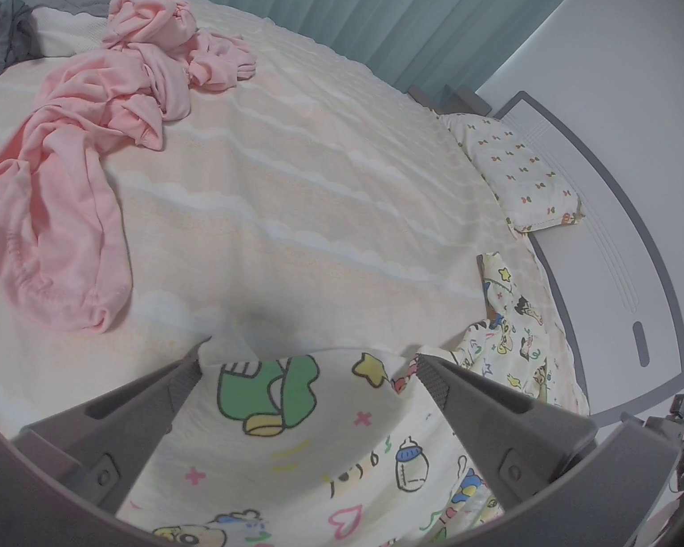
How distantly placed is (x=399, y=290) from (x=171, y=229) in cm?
17.9

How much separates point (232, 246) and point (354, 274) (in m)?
0.092

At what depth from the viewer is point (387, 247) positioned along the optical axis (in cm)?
21.8

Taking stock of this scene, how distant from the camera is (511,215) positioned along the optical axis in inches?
26.31

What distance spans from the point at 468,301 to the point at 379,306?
0.148 metres

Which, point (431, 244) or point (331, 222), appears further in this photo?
point (431, 244)

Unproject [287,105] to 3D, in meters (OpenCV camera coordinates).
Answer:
(-0.067, -0.223, 0.252)

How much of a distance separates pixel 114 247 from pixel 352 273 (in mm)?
157

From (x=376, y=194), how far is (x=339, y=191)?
0.178ft

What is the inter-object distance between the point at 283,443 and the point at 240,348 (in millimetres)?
49

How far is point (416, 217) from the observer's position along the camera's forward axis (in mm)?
283

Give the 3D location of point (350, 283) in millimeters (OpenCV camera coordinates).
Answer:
(6, 7, 172)

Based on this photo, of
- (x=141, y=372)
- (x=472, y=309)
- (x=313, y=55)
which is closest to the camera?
(x=141, y=372)

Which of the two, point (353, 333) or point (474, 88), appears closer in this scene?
point (353, 333)

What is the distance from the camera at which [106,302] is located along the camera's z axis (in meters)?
0.074

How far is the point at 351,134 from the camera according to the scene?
0.915ft

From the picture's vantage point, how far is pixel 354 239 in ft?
0.647

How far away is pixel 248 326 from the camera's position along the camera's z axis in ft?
0.372

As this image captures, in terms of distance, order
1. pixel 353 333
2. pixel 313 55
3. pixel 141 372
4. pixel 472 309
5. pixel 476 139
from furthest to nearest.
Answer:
pixel 476 139 > pixel 313 55 > pixel 472 309 > pixel 353 333 > pixel 141 372

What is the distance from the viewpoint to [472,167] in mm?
754

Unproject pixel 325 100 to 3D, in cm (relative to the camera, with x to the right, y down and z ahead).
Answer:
(-2.0, -29.0, 32.5)

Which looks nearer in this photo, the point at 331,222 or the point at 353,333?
the point at 353,333

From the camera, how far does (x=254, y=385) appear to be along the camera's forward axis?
0.092 m
